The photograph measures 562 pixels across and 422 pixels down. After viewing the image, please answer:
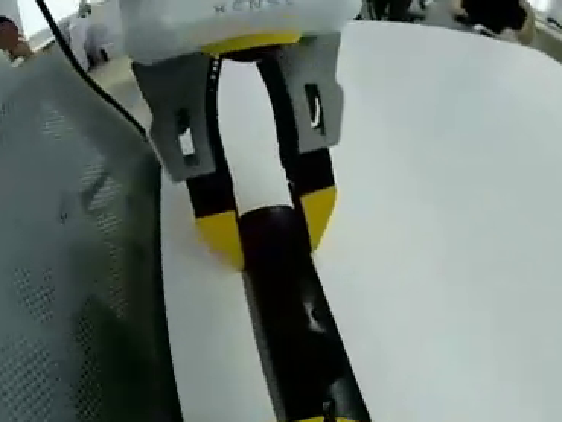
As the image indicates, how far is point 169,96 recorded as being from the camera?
0.449ft

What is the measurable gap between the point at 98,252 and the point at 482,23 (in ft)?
6.850

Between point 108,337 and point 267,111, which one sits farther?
point 267,111

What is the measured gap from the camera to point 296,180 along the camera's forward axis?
17.5 cm

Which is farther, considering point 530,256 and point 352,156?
point 352,156

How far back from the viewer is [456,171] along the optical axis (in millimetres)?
260

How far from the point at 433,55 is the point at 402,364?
0.565 metres

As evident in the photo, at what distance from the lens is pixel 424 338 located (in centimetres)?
15.8

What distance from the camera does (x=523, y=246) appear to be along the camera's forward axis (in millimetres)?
197

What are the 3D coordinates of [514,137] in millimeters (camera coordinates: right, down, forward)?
(274, -101, 308)

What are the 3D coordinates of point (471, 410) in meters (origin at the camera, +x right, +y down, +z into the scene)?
(0.099, 0.104, 0.123)

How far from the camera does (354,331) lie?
16.6 centimetres

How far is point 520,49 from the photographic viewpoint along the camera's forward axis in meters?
0.701

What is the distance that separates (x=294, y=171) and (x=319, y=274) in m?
0.066

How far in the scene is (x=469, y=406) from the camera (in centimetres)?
12.6

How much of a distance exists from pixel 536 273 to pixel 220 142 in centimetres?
23.3
